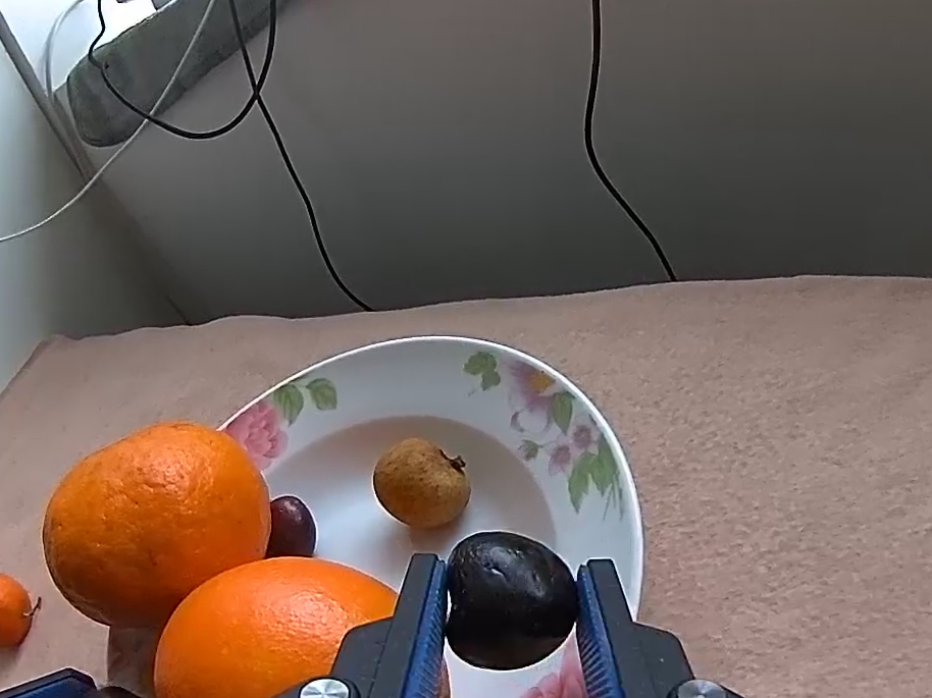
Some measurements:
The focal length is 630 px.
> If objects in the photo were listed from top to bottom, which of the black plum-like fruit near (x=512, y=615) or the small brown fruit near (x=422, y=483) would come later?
the black plum-like fruit
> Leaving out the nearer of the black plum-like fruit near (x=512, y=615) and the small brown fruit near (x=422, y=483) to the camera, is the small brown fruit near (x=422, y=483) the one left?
yes
